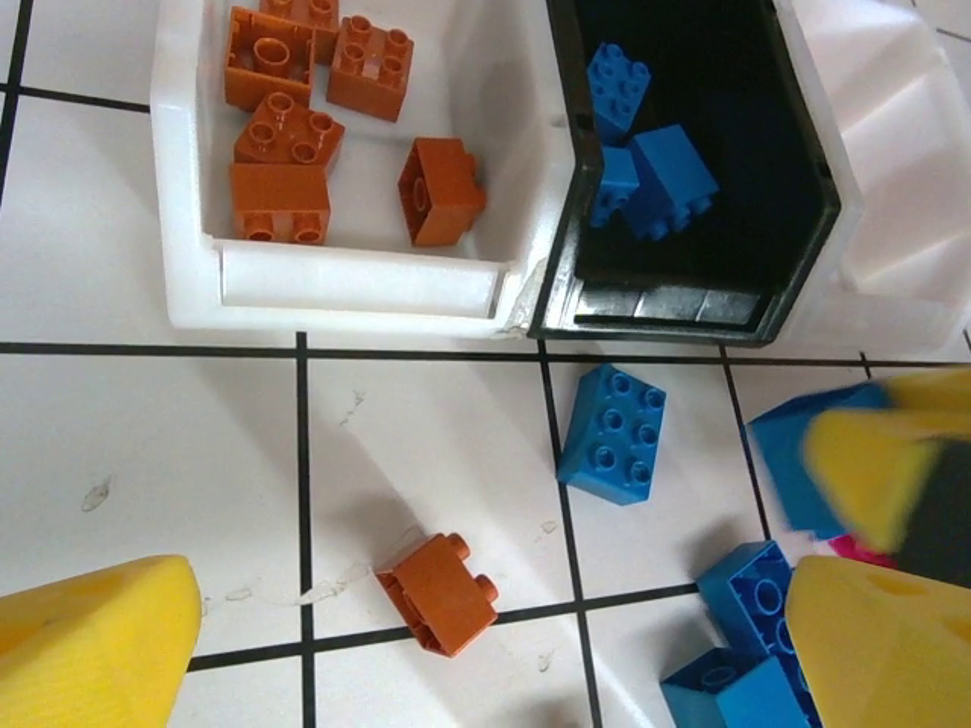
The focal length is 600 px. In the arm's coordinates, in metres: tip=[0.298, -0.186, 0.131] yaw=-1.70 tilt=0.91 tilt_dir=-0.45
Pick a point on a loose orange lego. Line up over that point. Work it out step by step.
Loose orange lego: pixel (440, 592)
Going straight down, the gripper lands at: (350, 597)
Offset right in the picture ≈ 0.021 m
Offset up in the picture ≈ 0.001 m
Picture right, in the arm's axes = (cos(yaw), sin(yaw)) = (cos(-1.70), sin(-1.70)) = (-0.129, -0.992)
Picture up, in the arm's axes = (-sin(yaw), cos(yaw)) = (0.992, -0.129)
Move = offset right * picture right + offset up * picture up = 0.021 * (-0.129, -0.992) + 0.001 * (0.992, -0.129) = (-0.002, -0.021) m
Goal = tip + move = (0.298, -0.186) + (-0.002, -0.021) = (0.296, -0.207) m
Distance to move = sqrt((-0.002)^2 + (-0.021)^2) = 0.021 m
Lined up before the move (within 0.02 m)? 0.021 >= 0.02, so no
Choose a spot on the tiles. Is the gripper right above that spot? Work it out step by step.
Tiles: pixel (152, 442)
Going straight down, the gripper lands at: (350, 597)
Offset right in the picture ≈ -0.069 m
Offset up in the picture ≈ 0.047 m
Picture right, in the arm's axes = (cos(yaw), sin(yaw)) = (cos(-1.70), sin(-1.70)) = (-0.129, -0.992)
Picture up, in the arm's axes = (-sin(yaw), cos(yaw)) = (0.992, -0.129)
Move = offset right * picture right + offset up * picture up = -0.069 * (-0.129, -0.992) + 0.047 * (0.992, -0.129) = (0.056, 0.062) m
Goal = tip + move = (0.298, -0.186) + (0.056, 0.062) = (0.354, -0.124) m
Distance to move = sqrt(0.056^2 + 0.062^2) = 0.084 m
Lined up (within 0.02 m)? 0.084 >= 0.02, so no
